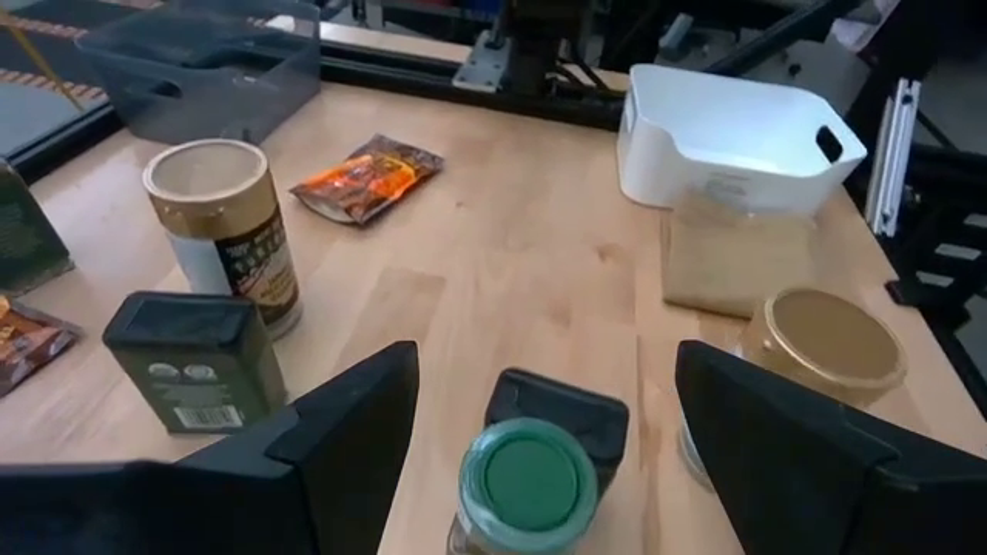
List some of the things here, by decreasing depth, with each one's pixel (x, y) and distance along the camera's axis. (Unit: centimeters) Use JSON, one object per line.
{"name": "white plastic bin", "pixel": [754, 145], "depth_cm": 53.7}
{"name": "orange snack packet", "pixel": [377, 174], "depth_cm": 43.5}
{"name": "clear gray plastic bin", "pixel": [182, 71], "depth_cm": 40.9}
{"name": "brown paper bag", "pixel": [722, 258], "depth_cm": 39.7}
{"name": "black box", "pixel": [204, 363], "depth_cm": 22.2}
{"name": "green-capped bottle", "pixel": [528, 486], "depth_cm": 15.7}

